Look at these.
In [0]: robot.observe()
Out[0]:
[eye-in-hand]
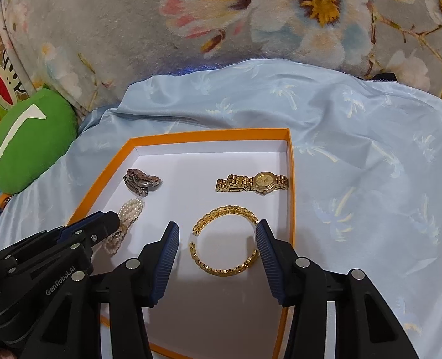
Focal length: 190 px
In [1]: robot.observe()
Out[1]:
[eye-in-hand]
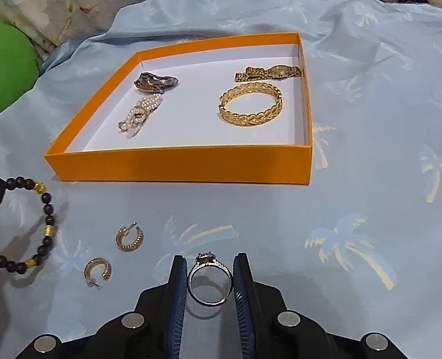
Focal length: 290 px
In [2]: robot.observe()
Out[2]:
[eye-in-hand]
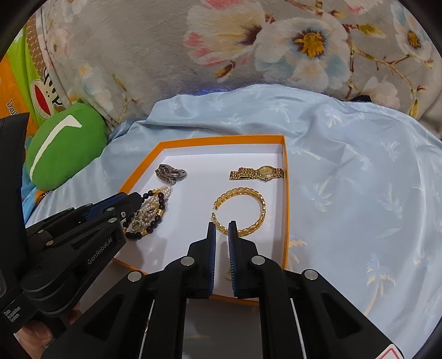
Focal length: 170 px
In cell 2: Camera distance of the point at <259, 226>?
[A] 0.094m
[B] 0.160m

B

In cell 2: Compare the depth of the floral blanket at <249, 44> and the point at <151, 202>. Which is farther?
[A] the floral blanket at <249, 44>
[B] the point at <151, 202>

A

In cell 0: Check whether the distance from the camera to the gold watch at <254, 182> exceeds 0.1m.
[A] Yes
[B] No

A

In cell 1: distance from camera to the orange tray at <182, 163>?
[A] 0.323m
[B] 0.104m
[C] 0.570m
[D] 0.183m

D

